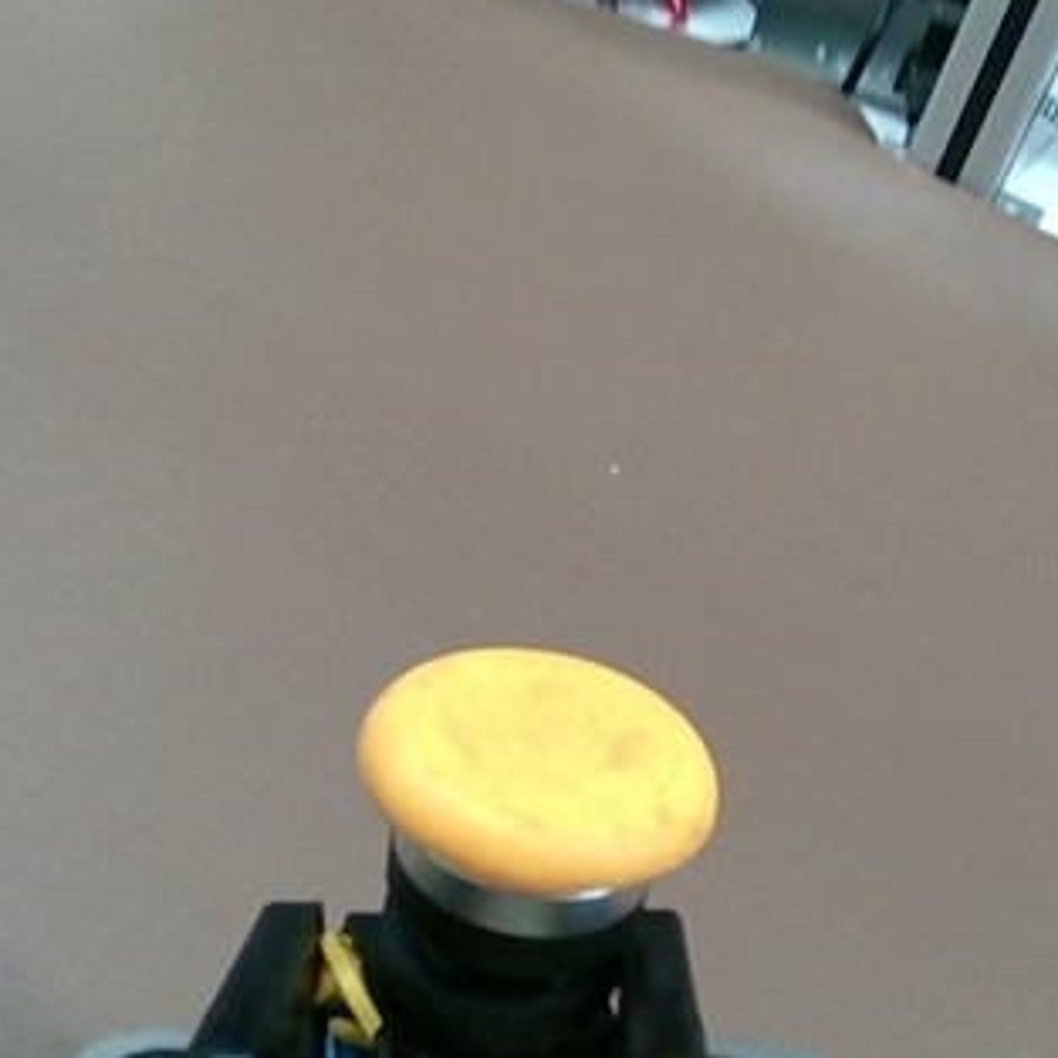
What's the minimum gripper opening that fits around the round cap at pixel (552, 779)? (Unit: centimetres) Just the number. 3.7
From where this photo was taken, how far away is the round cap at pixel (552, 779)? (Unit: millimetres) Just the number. 134
